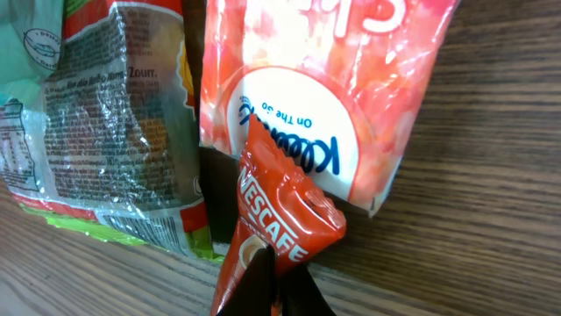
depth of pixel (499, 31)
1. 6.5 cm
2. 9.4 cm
1
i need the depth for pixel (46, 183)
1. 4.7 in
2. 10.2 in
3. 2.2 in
1
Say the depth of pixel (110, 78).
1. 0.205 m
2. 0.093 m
2
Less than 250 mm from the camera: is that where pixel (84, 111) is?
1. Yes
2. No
1
